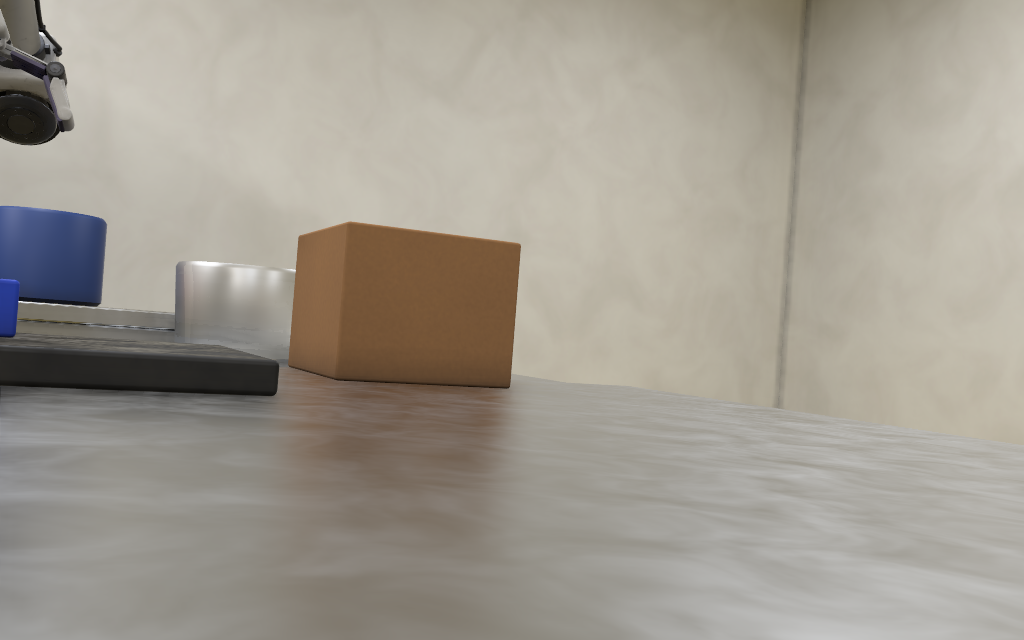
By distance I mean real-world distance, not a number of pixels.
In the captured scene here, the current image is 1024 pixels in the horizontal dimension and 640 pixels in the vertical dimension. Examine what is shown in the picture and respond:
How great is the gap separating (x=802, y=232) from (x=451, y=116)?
2187 millimetres

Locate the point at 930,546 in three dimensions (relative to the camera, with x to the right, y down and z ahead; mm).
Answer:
(150, 81, 326)

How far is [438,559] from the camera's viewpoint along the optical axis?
0.254 meters

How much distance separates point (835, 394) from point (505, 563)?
4991mm

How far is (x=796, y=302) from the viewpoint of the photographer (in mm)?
5240

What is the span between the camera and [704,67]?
5.053 meters

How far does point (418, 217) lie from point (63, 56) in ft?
5.355

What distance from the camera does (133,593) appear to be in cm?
20.3

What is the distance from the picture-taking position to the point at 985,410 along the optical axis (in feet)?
13.447

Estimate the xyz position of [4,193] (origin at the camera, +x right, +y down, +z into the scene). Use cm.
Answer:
(-201.9, -50.3, 361.6)

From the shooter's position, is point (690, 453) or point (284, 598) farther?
point (690, 453)

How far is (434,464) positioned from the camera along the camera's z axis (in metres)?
0.434

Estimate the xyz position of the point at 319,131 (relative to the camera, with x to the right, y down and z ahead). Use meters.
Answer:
(-0.878, -0.860, 4.146)

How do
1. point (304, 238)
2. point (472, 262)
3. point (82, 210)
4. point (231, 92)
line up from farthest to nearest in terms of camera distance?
point (231, 92)
point (82, 210)
point (304, 238)
point (472, 262)

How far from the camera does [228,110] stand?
397.5 centimetres

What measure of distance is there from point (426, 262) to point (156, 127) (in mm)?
3214

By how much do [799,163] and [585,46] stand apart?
4.944ft

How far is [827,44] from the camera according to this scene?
517.5cm

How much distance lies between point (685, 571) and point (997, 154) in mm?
4520

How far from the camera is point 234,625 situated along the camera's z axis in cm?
18.7

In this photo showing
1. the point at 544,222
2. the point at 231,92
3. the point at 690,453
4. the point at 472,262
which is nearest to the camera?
the point at 690,453

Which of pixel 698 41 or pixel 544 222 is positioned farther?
pixel 698 41

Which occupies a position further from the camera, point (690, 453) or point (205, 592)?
point (690, 453)
